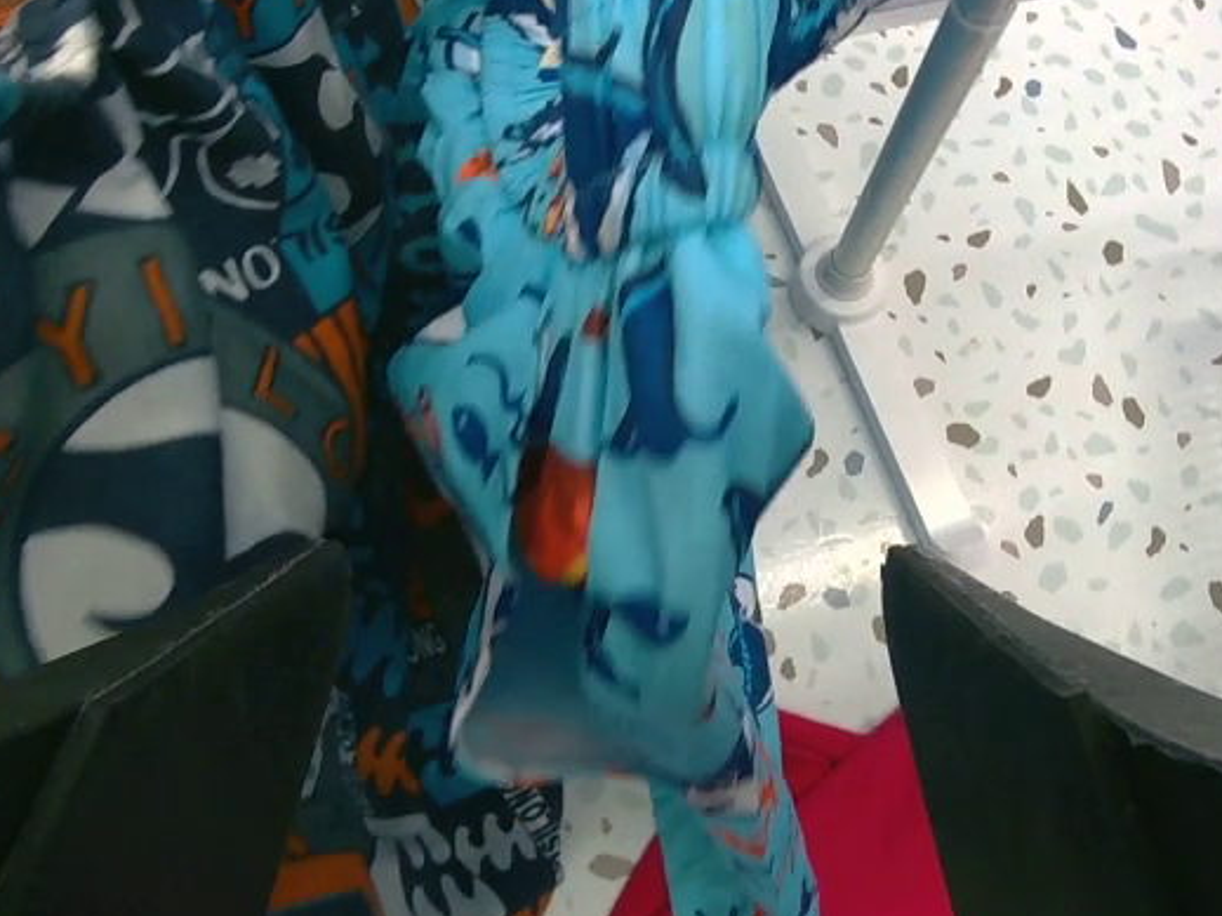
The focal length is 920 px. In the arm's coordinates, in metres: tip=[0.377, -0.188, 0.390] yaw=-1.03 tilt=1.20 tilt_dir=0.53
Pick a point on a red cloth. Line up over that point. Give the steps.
Red cloth: pixel (888, 914)
Where the gripper would land: (614, 561)
Gap right in the image ≈ 0.140 m
Gap up in the image ≈ -0.106 m
Image right, in the arm's axes = (cos(yaw), sin(yaw)) = (cos(-1.03), sin(-1.03)) = (0.515, -0.857)
Image up, in the arm's axes = (-sin(yaw), cos(yaw)) = (0.857, 0.515)
Move = gap right * image right + gap up * image up = 0.140 * (0.515, -0.857) + (-0.106) * (0.857, 0.515) = (-0.019, -0.175) m
Goal = tip + move = (0.377, -0.188) + (-0.019, -0.175) = (0.358, -0.363) m
Length of the move = sqrt((-0.019)^2 + (-0.175)^2) = 0.176 m
Lined up to begin with (within 0.02 m)? 0.176 >= 0.02, so no
